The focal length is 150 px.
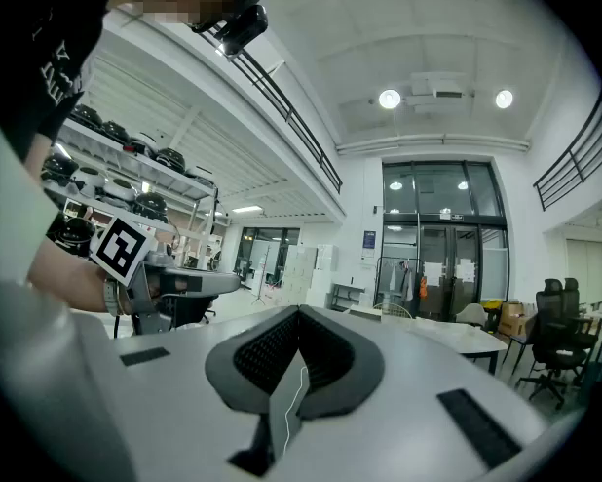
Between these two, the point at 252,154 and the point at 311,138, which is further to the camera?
the point at 311,138

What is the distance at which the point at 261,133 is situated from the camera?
1513mm

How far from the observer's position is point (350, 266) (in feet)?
11.713

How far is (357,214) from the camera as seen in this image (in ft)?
12.314

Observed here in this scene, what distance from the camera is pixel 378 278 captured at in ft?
10.920

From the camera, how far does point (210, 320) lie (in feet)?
7.359

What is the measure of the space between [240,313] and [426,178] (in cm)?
589.2

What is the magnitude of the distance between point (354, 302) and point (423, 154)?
14.510 ft

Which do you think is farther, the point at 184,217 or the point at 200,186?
the point at 184,217

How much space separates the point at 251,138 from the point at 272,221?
12.972ft

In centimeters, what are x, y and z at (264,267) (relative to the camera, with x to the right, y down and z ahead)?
(-117.3, 86.5, 462.2)

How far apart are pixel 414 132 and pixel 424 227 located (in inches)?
115.53

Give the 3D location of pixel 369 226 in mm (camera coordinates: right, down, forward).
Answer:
(1743, -352, 3523)

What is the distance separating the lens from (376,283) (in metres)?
3.180

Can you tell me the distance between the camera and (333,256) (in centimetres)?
361.1

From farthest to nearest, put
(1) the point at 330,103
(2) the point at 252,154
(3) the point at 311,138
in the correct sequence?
(1) the point at 330,103 → (3) the point at 311,138 → (2) the point at 252,154

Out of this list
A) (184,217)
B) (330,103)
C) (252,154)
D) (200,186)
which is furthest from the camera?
(184,217)

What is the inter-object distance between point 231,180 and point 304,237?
2566mm

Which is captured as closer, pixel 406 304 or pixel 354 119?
pixel 406 304

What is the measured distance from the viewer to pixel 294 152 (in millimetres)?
2000

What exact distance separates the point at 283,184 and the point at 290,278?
2.422 meters

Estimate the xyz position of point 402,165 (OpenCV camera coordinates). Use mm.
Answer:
(3074, -2260, 3605)

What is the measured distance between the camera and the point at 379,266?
329.4 cm
